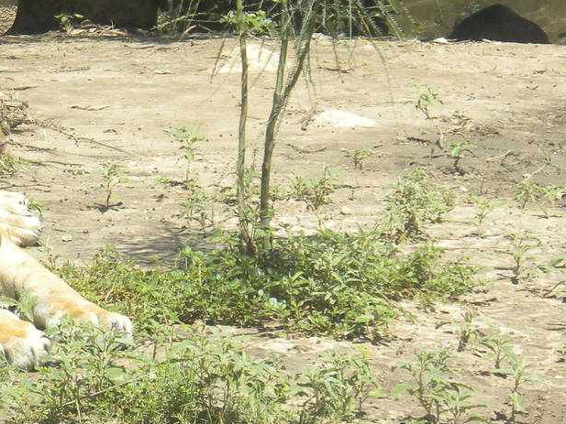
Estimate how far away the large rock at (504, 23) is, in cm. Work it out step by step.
Edge pixels: (447, 37), (549, 41)
Physical span ≈ 35.3 cm
Apparent span = √((549 - 447)² + (41 - 37)²) = 102 px
Focal length ≈ 4250 px
Depth = focal length · physical span / apparent span = 4250 · 35.3 / 102 = 1470.8 cm
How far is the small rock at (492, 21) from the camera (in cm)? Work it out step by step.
Edge pixels: (449, 34), (548, 38)
Physical span ≈ 34.5 cm
Apparent span = √((548 - 449)² + (38 - 34)²) = 99 px
Depth = focal length · physical span / apparent span = 4250 · 34.5 / 99 = 1481.1 cm
